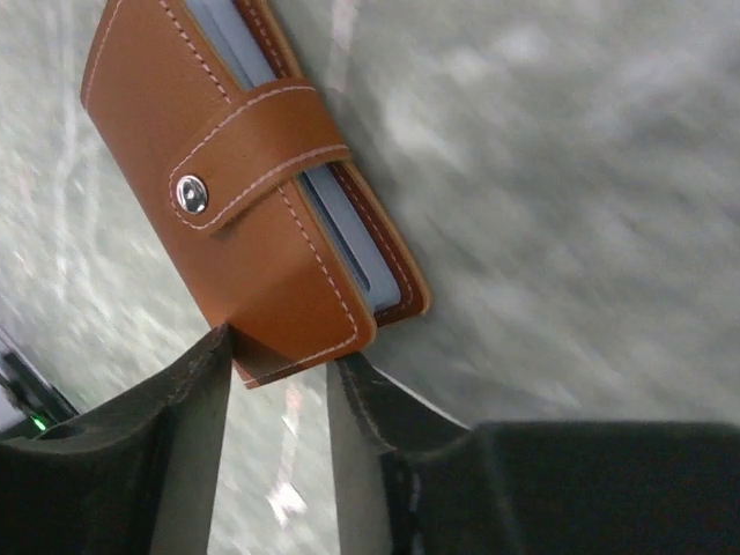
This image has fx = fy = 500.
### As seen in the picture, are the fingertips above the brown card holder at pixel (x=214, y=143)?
No.

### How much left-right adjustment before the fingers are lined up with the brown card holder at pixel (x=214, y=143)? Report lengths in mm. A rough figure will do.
14 millimeters to the left.

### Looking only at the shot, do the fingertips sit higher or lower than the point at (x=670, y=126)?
Lower.

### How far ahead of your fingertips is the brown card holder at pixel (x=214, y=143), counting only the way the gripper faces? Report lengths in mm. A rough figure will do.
17 millimeters.

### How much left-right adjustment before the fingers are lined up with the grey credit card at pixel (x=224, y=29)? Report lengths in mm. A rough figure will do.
11 millimeters to the left.

